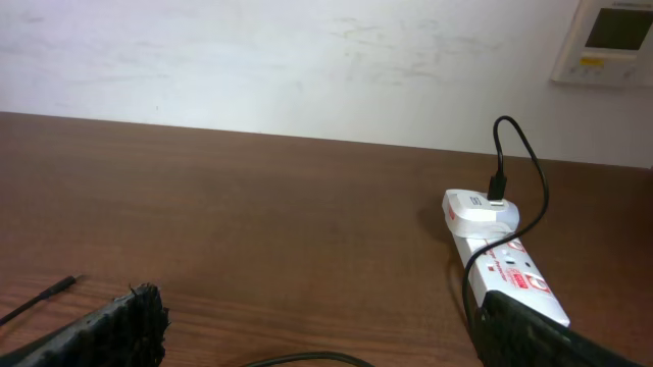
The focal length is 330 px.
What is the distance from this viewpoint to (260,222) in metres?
0.398

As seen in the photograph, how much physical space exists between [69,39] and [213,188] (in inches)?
15.85

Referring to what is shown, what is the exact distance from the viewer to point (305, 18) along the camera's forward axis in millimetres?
528

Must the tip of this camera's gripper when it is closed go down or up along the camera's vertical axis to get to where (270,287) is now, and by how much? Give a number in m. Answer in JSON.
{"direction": "down", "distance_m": 0.064}

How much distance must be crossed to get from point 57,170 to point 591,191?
0.810 metres

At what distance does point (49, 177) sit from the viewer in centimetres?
45.5

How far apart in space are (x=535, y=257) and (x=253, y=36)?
51.4 centimetres

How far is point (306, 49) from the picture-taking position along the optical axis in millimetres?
551

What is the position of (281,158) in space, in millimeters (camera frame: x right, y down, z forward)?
(-70, -40, 550)

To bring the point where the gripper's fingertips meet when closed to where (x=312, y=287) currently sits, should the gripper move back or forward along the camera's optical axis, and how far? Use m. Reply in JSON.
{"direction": "forward", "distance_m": 0.220}

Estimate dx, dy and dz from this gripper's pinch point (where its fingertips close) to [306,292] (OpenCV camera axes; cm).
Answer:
(-1.6, 6.8, 21.6)

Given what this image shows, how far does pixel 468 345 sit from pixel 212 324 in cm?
21.3

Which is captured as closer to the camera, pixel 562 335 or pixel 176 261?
pixel 562 335

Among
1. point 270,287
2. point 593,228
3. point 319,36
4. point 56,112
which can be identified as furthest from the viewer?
point 56,112

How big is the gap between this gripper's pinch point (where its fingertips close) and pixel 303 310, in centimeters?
21.3

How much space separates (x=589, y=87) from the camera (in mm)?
547

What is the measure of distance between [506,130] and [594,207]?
18.8 cm

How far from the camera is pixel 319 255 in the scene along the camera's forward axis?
355 millimetres

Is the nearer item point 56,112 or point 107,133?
point 107,133

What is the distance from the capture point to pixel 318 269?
1.104 feet

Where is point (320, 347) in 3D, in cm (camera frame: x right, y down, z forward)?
(-0.2, 13.1, 26.3)

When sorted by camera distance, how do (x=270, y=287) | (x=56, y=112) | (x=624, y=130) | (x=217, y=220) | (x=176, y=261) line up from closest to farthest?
(x=270, y=287)
(x=176, y=261)
(x=217, y=220)
(x=624, y=130)
(x=56, y=112)

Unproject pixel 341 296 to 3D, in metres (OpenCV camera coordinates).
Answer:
(0.017, 0.106, 0.309)

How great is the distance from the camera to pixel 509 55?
53.3cm

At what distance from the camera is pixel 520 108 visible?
22.63 inches

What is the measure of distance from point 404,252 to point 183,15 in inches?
19.88
